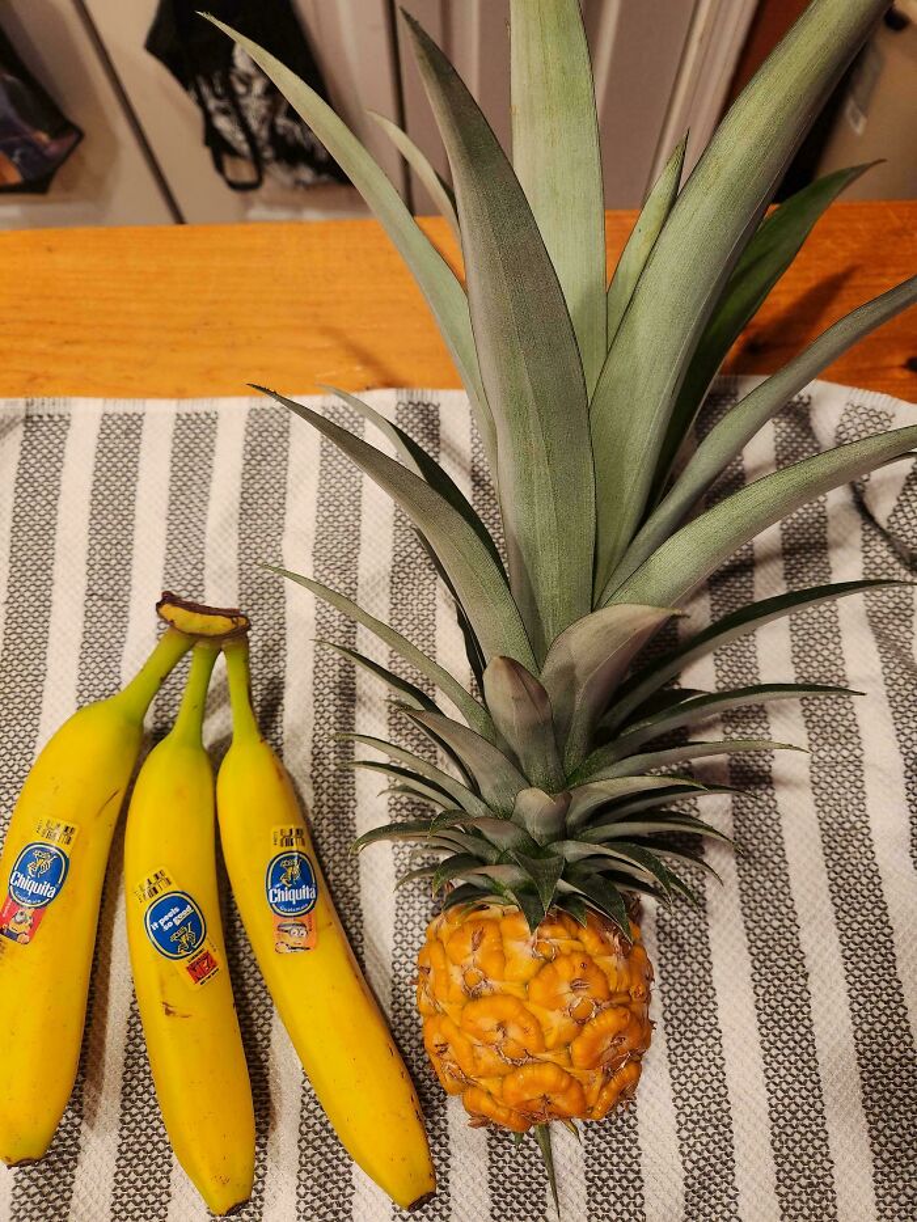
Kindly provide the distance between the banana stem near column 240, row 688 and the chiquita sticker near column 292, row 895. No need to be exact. 79 mm
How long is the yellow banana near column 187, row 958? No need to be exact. 190 mm
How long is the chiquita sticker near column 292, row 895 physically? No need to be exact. 43 mm
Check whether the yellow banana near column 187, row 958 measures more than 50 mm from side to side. No
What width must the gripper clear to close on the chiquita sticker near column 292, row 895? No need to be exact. 17 mm
